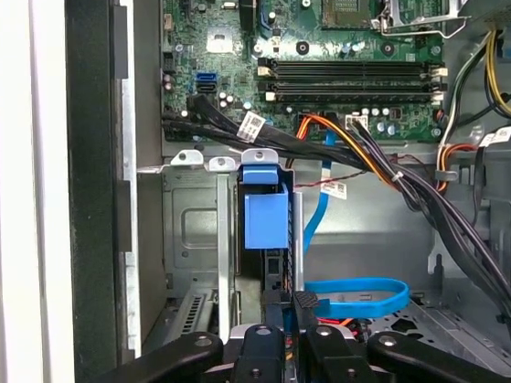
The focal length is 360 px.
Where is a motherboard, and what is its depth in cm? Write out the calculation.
Location: (272, 35)
Endpoints: (163, 42), (441, 42)
Size in the image = 441 - 163 = 278 px
Physical size ≈ 24.5 cm
Depth = focal length × physical size / size in the image = 360 × 24.5 / 278 = 31.7 cm
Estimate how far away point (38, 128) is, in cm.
32.6
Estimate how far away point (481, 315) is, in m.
0.280
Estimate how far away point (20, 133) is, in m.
0.325
